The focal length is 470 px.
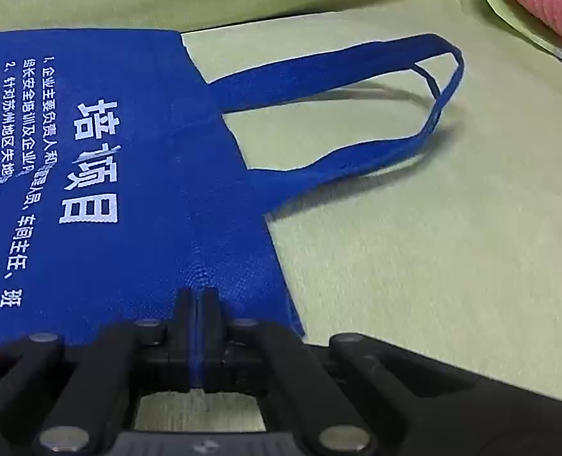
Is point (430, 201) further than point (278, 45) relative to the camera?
No

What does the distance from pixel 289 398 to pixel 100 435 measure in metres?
0.030

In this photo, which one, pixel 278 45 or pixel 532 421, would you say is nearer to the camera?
pixel 532 421

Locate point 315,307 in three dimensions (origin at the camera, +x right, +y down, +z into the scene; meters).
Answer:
(0.016, 0.037, 0.225)

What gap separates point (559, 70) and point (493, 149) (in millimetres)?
212

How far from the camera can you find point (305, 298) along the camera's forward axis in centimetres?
23.0

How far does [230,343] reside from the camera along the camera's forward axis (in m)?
0.106

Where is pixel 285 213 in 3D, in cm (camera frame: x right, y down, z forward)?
(0.2, -0.8, 27.3)

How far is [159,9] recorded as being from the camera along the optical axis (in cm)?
50.7

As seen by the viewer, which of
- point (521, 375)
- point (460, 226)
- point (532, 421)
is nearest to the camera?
point (532, 421)

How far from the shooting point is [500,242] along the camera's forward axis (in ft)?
0.829

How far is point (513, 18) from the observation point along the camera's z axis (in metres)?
0.493

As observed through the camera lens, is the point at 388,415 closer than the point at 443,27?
Yes

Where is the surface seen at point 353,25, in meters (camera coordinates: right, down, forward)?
(0.088, -0.227, 0.514)

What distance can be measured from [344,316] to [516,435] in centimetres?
16.1

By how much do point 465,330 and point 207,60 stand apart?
0.355m

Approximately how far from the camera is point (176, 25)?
52.3cm

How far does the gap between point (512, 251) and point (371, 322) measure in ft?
0.316

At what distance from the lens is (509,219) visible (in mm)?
266

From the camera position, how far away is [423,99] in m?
0.370

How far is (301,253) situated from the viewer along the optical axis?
0.252 m

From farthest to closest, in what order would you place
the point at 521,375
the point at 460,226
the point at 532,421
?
the point at 460,226 → the point at 521,375 → the point at 532,421
